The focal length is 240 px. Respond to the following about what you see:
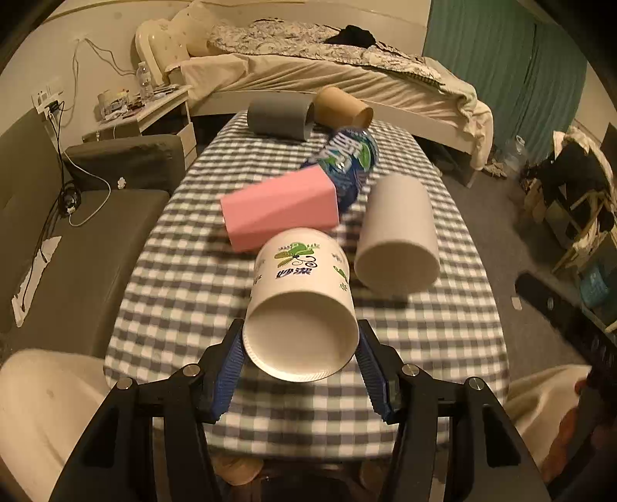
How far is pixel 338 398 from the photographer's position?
0.489 ft

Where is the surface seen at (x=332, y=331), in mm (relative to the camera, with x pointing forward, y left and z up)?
(99, -14, -29)

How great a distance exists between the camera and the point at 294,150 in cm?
33.0

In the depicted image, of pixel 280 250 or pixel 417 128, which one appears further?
pixel 417 128

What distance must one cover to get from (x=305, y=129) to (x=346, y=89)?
94.1cm

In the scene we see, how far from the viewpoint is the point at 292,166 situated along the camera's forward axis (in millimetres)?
304

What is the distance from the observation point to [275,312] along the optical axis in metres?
0.10

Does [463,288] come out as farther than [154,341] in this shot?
Yes

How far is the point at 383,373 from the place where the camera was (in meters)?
0.07

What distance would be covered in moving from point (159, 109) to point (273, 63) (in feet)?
1.96

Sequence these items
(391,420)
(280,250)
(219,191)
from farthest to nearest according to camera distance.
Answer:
(219,191)
(280,250)
(391,420)

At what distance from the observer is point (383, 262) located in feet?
0.56

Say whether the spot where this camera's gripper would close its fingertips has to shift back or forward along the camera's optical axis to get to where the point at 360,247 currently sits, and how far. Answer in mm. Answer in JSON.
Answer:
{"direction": "forward", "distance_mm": 43}

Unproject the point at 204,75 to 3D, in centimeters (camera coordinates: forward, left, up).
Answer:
(88.4, 50.3, 100.2)

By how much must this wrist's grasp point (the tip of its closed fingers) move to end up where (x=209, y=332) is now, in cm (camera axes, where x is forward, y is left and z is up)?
(4.0, 7.0, -1.8)

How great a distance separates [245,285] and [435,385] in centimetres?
16.4

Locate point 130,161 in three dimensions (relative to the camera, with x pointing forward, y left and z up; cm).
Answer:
(53.1, 51.0, 31.2)

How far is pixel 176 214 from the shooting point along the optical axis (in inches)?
9.50

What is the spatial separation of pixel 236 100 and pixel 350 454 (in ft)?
4.52

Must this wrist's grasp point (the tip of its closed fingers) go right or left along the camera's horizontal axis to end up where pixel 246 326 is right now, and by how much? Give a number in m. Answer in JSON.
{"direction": "left", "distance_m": 0.023}

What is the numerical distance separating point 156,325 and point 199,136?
5.133 ft

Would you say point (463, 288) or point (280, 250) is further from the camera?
point (463, 288)

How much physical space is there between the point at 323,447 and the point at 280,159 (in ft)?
1.09

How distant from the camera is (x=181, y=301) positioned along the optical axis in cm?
18.3

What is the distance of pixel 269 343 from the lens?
99 millimetres

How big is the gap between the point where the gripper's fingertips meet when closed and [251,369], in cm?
6.0

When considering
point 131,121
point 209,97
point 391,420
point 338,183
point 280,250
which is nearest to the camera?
point 391,420
